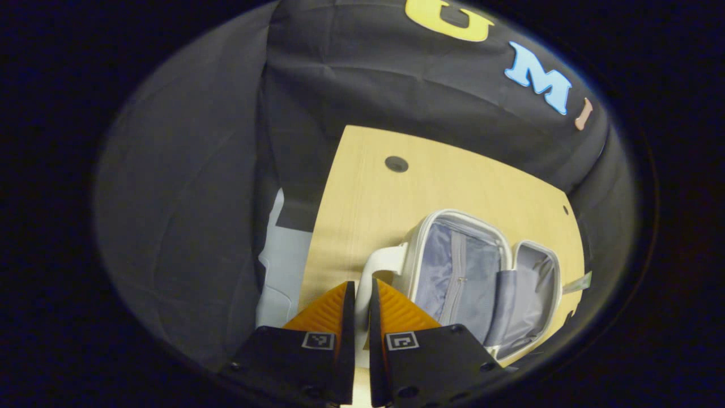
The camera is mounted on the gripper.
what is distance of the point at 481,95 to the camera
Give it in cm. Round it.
Its depth is about 44 cm.
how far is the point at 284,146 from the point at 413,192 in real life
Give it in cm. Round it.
The distance is about 72 cm.
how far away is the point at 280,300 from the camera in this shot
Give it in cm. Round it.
It's roughly 85 cm from the lens.
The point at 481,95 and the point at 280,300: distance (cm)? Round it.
Roughly 149 cm.
